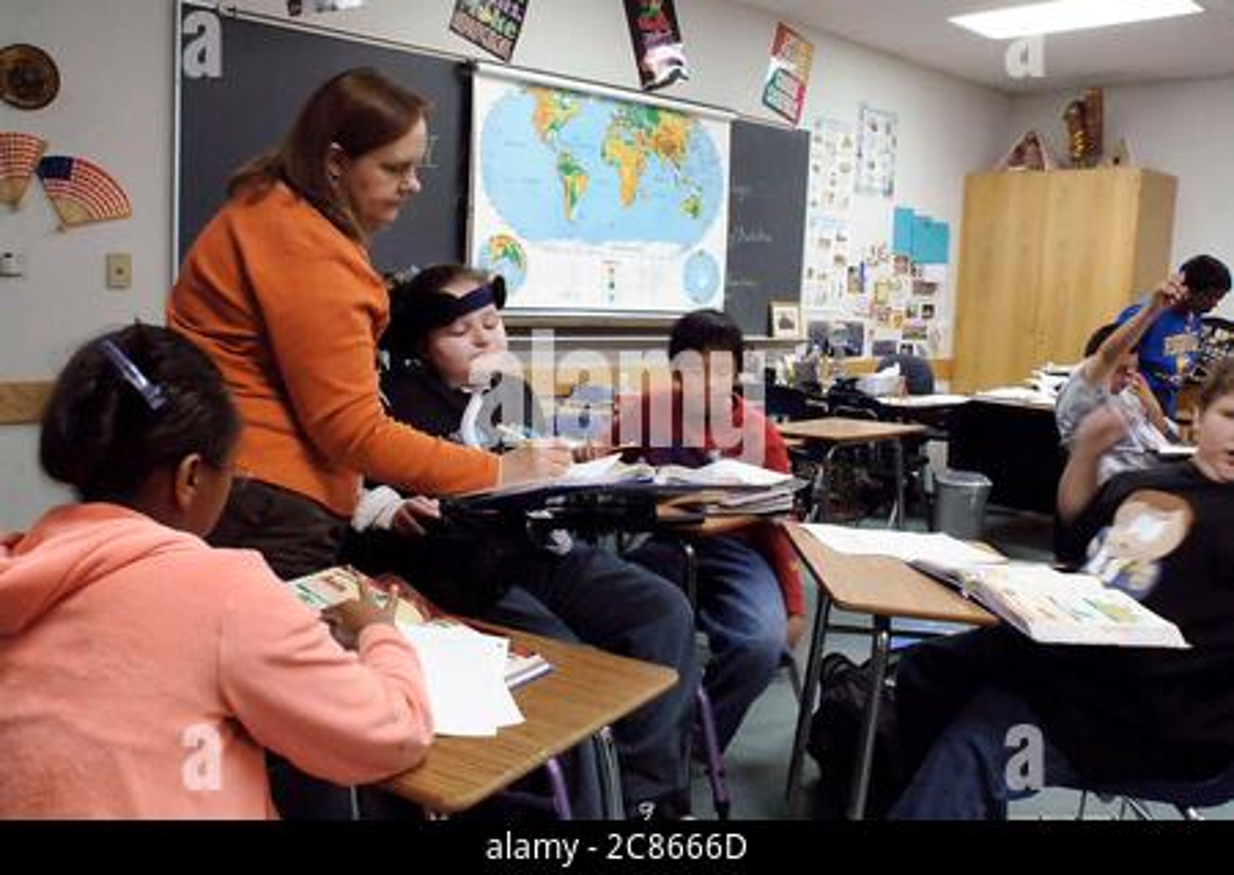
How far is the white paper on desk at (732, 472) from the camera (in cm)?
199.5
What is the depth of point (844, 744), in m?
2.461
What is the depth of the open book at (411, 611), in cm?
145.9
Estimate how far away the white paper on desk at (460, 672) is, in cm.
130.5
